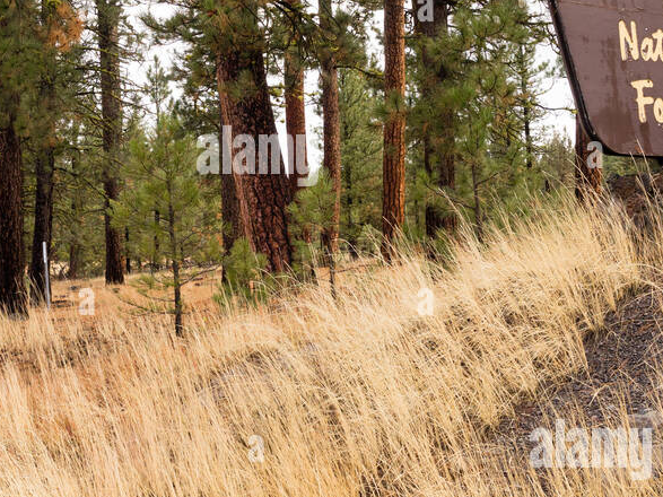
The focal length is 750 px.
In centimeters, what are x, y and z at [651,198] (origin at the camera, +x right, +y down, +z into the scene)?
(244, -40, 603)

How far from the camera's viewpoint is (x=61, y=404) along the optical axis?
6.23 metres

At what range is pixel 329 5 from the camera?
12912mm

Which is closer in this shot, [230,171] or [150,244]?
[150,244]

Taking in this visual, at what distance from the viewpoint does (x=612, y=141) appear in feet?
18.1

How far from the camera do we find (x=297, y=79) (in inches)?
520

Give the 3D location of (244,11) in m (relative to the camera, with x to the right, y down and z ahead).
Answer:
(-0.98, -2.64, 8.13)

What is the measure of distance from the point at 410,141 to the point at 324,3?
4480 mm

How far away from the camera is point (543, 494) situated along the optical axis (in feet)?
10.9

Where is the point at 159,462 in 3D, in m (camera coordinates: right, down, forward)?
(-1.00, 1.23, 4.31)

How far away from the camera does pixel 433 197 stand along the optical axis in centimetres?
910

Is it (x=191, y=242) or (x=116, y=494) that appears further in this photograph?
(x=191, y=242)

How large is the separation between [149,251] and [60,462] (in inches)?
121

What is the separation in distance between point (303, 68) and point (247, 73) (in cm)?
92

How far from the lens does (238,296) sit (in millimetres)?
7857

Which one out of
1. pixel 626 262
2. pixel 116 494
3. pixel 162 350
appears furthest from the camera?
pixel 162 350

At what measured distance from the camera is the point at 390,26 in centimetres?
1114

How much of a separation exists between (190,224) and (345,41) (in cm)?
305

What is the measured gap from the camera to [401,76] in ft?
35.6

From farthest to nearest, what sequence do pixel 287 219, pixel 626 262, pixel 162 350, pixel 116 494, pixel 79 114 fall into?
pixel 79 114
pixel 287 219
pixel 162 350
pixel 626 262
pixel 116 494

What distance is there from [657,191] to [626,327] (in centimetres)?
179

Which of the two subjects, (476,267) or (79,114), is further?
(79,114)

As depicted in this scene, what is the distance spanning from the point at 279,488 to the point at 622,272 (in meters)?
2.89
